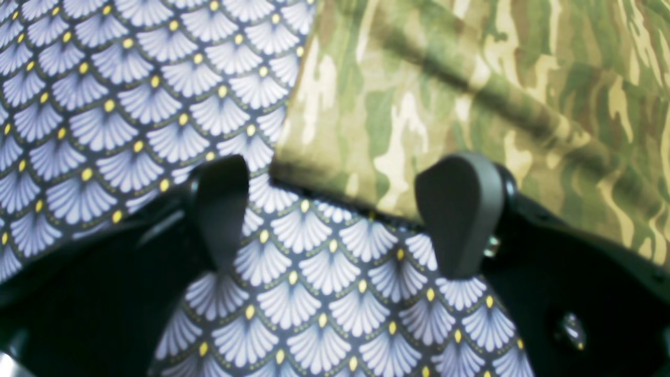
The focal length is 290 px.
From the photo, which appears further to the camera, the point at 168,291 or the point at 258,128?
the point at 258,128

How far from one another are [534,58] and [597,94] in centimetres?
5.3

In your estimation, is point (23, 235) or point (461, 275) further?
point (23, 235)

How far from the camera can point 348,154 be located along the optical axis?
6.47 inches

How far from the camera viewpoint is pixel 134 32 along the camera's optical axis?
0.577ft

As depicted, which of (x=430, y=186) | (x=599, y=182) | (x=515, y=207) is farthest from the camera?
(x=599, y=182)

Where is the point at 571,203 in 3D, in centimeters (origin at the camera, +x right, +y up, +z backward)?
(14.9, -0.7, -18.2)

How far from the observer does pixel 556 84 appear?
201mm

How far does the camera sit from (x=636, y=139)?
0.198 m

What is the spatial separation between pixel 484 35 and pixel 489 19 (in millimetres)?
16

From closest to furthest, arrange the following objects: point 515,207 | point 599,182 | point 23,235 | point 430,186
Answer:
point 515,207 < point 430,186 < point 23,235 < point 599,182

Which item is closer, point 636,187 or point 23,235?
point 23,235

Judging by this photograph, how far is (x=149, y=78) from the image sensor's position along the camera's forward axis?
0.171m

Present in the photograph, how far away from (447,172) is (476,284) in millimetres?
117

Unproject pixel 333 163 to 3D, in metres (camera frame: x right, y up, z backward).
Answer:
(-0.004, 0.016, -0.159)

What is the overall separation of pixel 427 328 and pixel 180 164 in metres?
0.169

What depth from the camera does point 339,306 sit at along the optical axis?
15.8 cm

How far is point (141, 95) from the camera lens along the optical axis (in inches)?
6.64

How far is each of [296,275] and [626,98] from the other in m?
0.265

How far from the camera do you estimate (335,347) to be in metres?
0.152

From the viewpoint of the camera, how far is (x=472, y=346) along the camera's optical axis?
0.525ft

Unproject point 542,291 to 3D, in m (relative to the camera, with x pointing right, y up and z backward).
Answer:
(0.047, -0.023, -0.066)

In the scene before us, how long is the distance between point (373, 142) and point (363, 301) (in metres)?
0.092
